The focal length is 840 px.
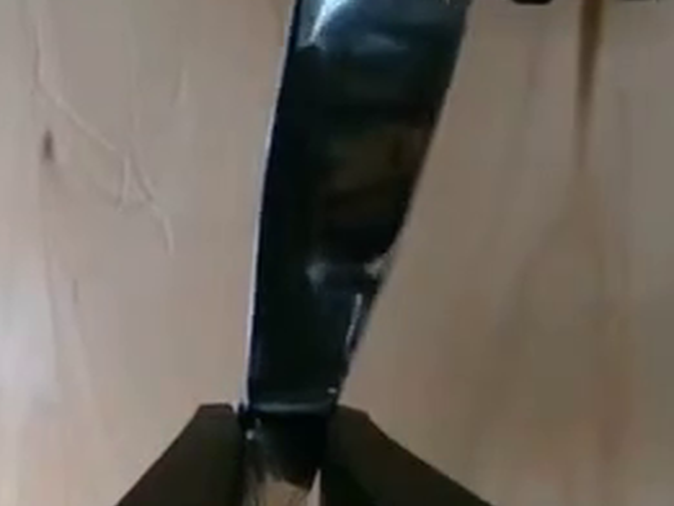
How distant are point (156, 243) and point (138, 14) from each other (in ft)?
0.12

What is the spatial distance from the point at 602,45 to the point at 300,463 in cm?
6.4

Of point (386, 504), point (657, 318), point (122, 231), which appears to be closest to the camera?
point (386, 504)

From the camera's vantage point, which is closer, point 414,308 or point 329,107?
point 329,107

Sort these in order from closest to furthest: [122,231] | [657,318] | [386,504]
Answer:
[386,504] < [657,318] < [122,231]

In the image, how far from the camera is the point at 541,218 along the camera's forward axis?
0.12 m

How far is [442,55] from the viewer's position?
84 mm

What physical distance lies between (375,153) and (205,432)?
0.04m

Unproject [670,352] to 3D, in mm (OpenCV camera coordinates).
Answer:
(41, 13, 112)

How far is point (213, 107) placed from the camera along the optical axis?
0.427ft

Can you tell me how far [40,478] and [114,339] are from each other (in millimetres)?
33

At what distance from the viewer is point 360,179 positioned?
0.283 feet

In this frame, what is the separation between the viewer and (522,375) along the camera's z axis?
11.8 centimetres

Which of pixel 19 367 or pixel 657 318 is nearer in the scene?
pixel 657 318

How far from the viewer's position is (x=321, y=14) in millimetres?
82

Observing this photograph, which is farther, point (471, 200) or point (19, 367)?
point (19, 367)

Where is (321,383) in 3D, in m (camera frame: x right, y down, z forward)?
(-0.002, 0.014, 0.093)

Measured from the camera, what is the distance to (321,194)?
8.6 centimetres

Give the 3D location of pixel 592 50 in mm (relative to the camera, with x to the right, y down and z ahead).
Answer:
(31, -25, 112)

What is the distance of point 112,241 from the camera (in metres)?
0.14

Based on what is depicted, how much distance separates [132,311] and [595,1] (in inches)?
3.21

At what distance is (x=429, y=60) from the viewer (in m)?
0.08
